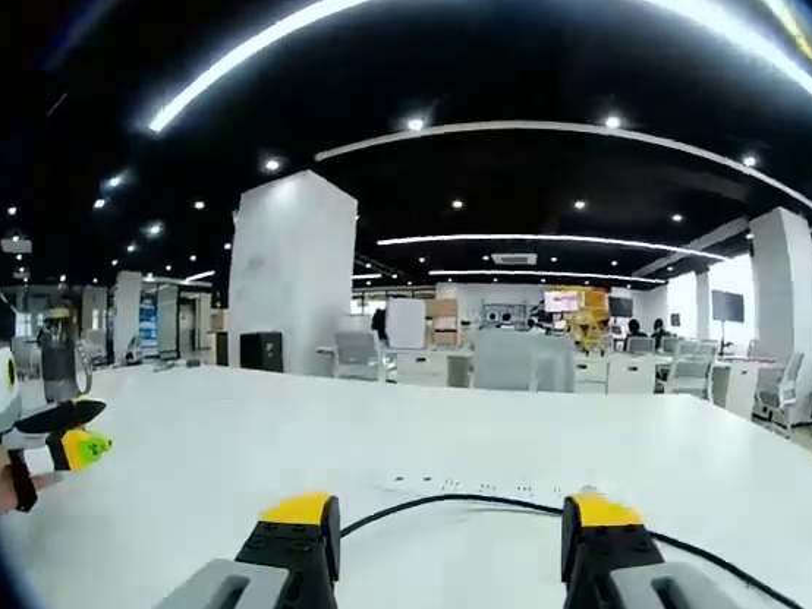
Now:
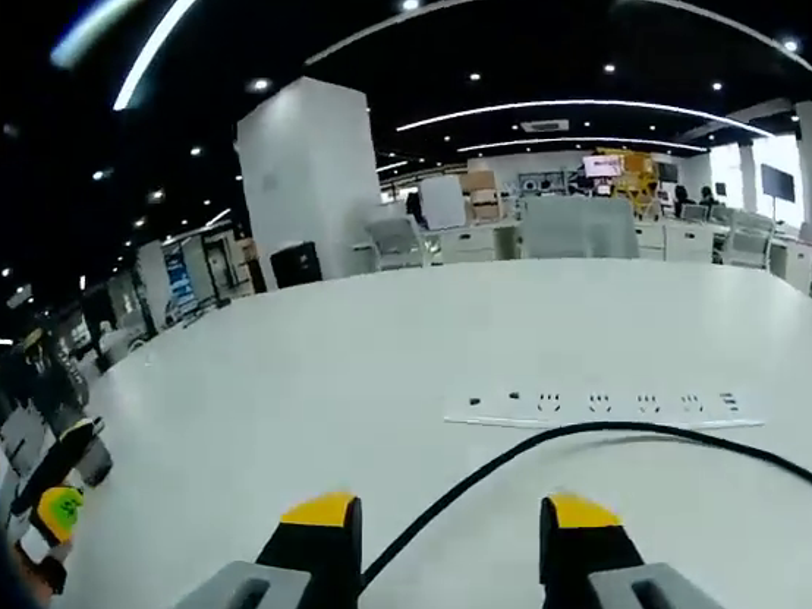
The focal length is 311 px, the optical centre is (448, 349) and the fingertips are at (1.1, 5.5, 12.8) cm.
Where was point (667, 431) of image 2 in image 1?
[555, 511]
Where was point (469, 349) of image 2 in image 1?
[403, 447]
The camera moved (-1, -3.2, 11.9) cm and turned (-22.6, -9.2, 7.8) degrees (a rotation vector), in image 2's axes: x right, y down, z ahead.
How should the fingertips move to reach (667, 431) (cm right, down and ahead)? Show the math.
In image 1: (555, 511)
Lens distortion: too large to triangulate
Depth by eye ≈ 17.1 cm
Right of the camera ≈ 15.2 cm
Down from the camera ≈ 5.7 cm
Offset = (right, down, depth) - fingertips = (15.2, 5.7, 17.1) - (1.1, 5.5, 12.8) = (14.1, 0.2, 4.3) cm
Would closing now pinch that exact spot? no
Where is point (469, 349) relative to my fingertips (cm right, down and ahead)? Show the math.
In image 1: (403, 447)
Lens distortion: too large to triangulate
Depth by eye ≈ 35.3 cm
Right of the camera = (x - centre x) × depth / focal length = (469 - 448) × 35.3 / 311 = 2.4 cm
Down from the camera = (y - centre y) × depth / focal length = (349 - 349) × 35.3 / 311 = 0.0 cm
Offset = (right, down, depth) - fingertips = (2.4, 0.0, 35.3) - (1.1, 5.5, 12.8) = (1.3, -5.5, 22.5) cm
Would closing now pinch that exact spot? no
